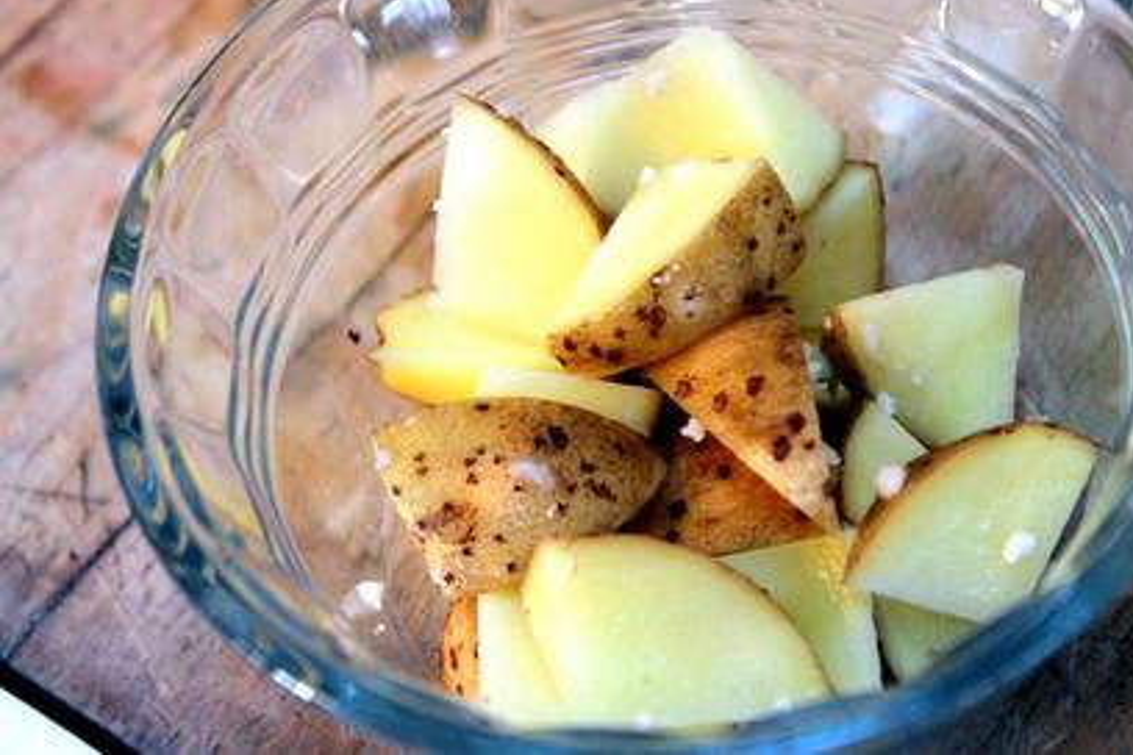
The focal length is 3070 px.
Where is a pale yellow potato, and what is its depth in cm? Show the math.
Pixel: (692, 120)
Edge pixels: (540, 126), (831, 123)
Apparent size = √((831 − 540)² + (126 − 123)²) = 291 px
Real size ≈ 4.7 cm
Depth = focal length × real size / apparent size = 3070 × 4.7 / 291 = 49.6 cm
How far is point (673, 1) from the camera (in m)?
0.537
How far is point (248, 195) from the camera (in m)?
0.504
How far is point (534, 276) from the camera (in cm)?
48.4
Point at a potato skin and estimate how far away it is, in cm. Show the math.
Pixel: (509, 484)
Edge pixels: (392, 498), (665, 464)
Apparent size = √((665 − 392)² + (498 − 464)²) = 275 px
Real size ≈ 4.0 cm
Depth = focal length × real size / apparent size = 3070 × 4.0 / 275 = 44.7 cm
